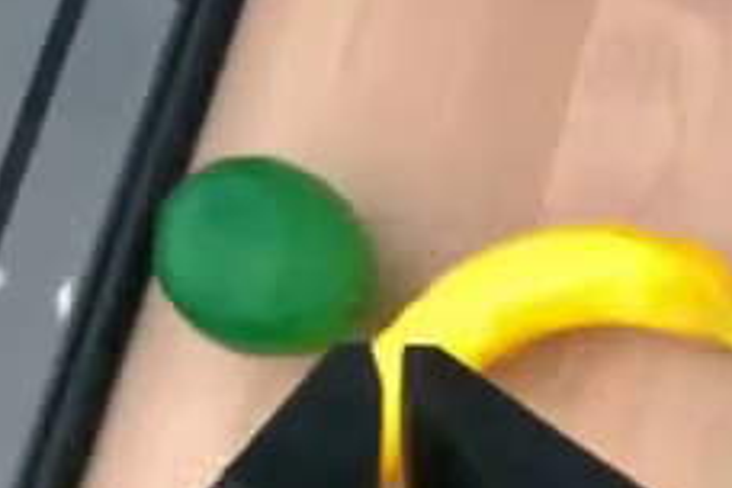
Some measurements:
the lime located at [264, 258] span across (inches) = 3
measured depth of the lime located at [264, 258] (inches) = 13
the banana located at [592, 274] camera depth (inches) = 12
